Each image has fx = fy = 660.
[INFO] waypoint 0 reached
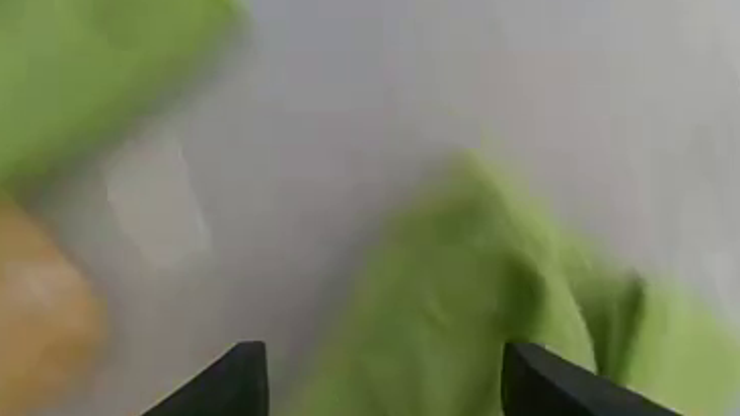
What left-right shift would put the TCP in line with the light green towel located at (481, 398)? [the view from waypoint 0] Right: 24 mm.
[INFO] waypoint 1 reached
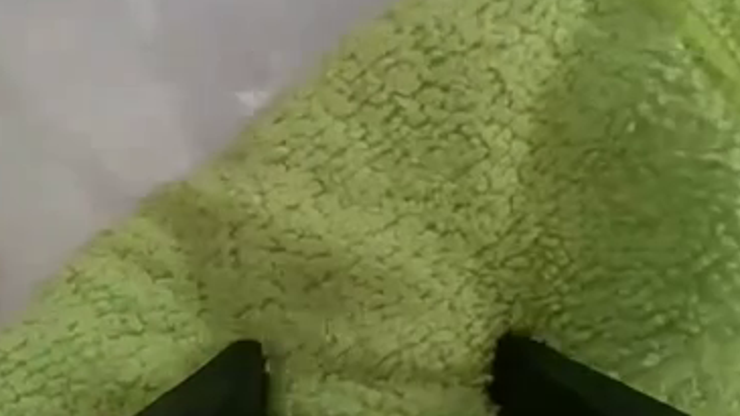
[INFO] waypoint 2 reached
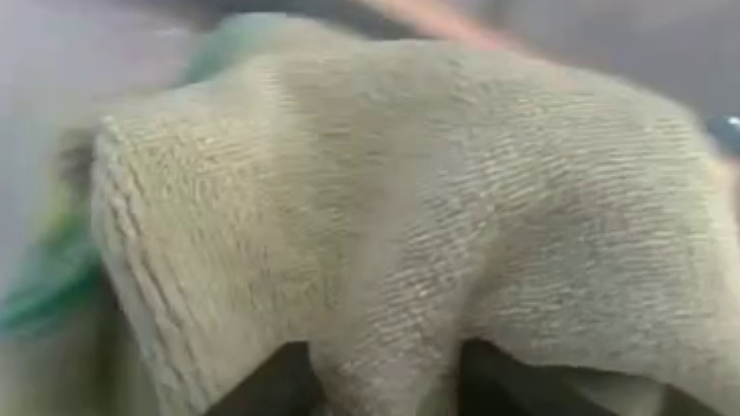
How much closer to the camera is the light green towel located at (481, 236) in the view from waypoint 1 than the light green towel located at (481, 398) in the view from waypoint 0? 42 mm.
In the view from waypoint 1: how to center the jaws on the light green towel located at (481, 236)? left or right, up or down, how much Right: 14 mm / up: 21 mm.
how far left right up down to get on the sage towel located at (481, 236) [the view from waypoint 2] Right: 14 mm / up: 22 mm.
